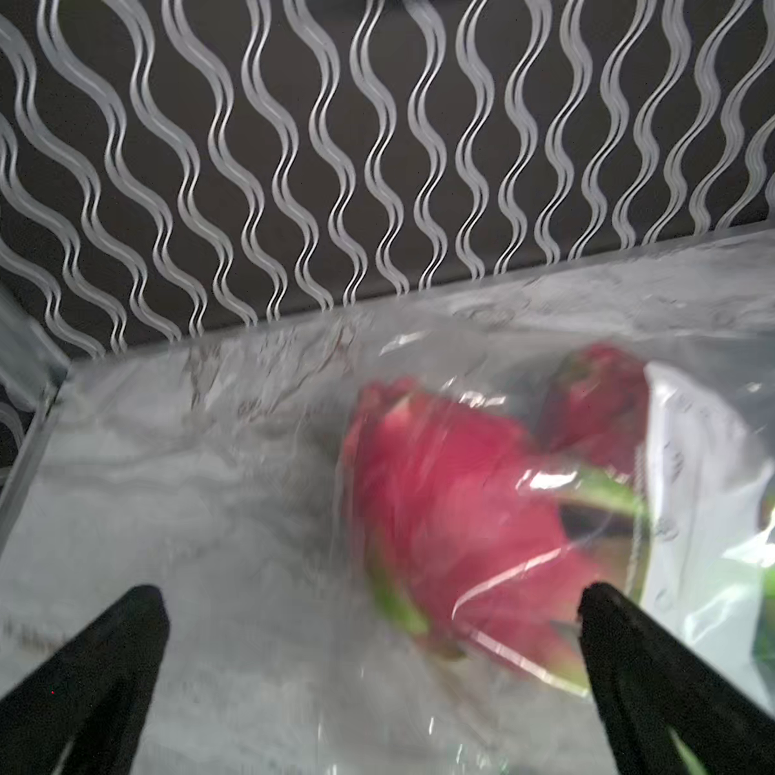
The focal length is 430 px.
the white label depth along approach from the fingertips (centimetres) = 8.5
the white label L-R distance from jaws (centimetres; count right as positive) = 14.3
